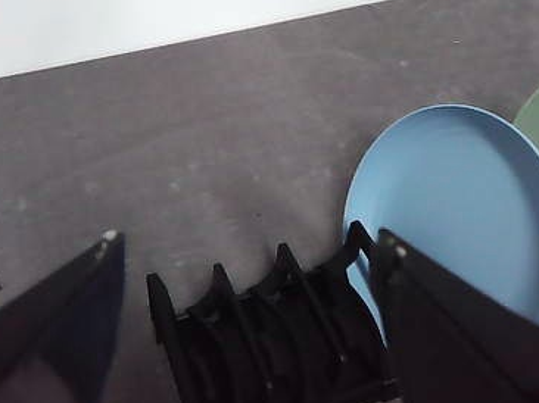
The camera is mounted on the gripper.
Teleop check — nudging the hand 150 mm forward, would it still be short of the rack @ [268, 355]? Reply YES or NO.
YES
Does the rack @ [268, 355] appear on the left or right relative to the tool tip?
Pretty sure it's right.
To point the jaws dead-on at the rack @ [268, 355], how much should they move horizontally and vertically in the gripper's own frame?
Shift 14 mm right and 279 mm down.
